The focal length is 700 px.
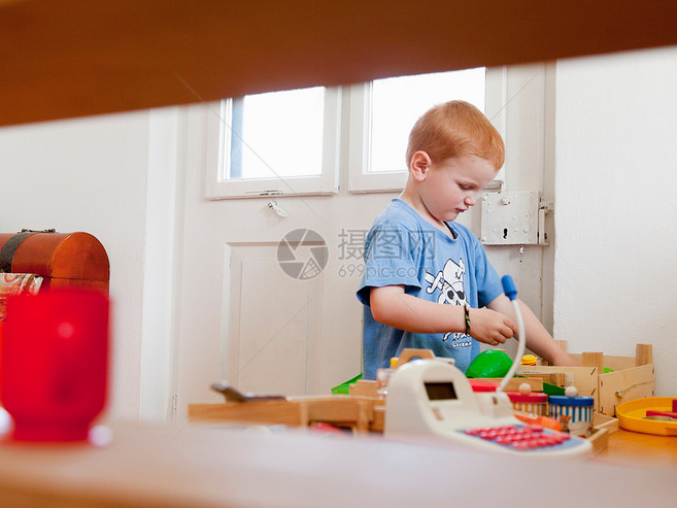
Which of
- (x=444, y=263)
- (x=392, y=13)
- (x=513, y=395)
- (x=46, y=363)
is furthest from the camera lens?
(x=444, y=263)

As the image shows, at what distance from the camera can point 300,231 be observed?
1.81 metres

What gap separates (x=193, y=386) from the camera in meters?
1.95

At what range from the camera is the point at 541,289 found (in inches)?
58.2

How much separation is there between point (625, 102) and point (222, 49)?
125cm

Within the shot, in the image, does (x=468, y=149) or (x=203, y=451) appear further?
(x=468, y=149)

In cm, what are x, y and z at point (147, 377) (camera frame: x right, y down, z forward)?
(-53, 34, 195)

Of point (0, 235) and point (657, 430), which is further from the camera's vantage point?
point (0, 235)

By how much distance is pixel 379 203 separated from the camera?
1.69m

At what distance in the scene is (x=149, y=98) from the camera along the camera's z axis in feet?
1.21

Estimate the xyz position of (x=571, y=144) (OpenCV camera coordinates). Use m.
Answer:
(0.47, -0.22, 1.41)

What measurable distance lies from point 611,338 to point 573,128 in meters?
0.43

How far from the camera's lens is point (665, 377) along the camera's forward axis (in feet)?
4.27

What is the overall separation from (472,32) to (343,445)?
0.17m

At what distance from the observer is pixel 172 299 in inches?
79.5

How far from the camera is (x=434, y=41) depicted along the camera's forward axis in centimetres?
28

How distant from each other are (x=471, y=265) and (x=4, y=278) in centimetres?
115

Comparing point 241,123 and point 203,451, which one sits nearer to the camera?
point 203,451

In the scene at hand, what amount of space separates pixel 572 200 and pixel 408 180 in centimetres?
33

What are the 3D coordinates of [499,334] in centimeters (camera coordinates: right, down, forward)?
(26, 13, 115)

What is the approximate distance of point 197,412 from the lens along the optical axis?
0.55 m

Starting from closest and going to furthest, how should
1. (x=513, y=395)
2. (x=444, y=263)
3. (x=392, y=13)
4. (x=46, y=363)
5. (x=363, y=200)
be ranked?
1. (x=392, y=13)
2. (x=46, y=363)
3. (x=513, y=395)
4. (x=444, y=263)
5. (x=363, y=200)

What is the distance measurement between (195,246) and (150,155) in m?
0.29
